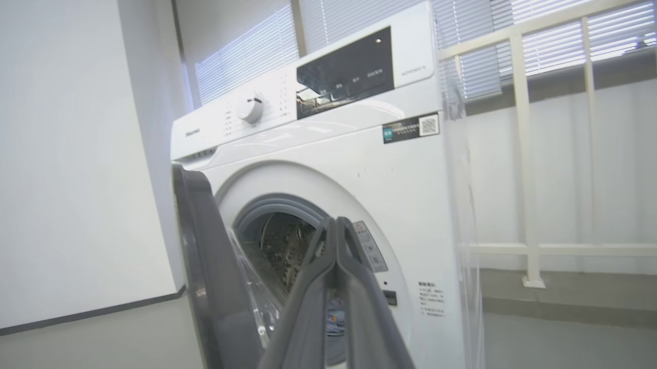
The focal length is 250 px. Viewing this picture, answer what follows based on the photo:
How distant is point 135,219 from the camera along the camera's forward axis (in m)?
1.445

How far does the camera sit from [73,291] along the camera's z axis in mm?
1351

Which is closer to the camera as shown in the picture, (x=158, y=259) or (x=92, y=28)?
(x=92, y=28)

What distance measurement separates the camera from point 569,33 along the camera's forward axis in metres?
0.719

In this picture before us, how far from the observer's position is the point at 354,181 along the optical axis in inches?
12.45

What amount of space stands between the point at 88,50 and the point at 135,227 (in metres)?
0.995

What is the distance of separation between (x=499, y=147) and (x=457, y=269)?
33.25 inches

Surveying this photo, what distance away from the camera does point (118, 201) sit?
140.6 cm

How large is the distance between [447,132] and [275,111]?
23.2 centimetres

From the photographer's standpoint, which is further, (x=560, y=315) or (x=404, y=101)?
(x=560, y=315)

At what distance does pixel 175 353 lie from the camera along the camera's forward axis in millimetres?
1050

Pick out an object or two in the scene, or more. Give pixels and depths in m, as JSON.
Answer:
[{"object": "white railing", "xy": [525, 153], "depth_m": 0.790}, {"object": "knob", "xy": [250, 107], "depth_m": 0.366}]

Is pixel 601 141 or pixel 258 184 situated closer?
pixel 258 184

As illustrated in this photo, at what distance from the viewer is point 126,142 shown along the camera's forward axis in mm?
1373

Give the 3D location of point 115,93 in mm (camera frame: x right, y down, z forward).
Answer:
(-1149, -495, 1319)

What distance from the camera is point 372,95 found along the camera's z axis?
29.3 centimetres

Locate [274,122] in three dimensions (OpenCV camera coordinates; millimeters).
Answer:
(-77, -91, 367)

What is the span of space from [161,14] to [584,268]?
104.59 inches
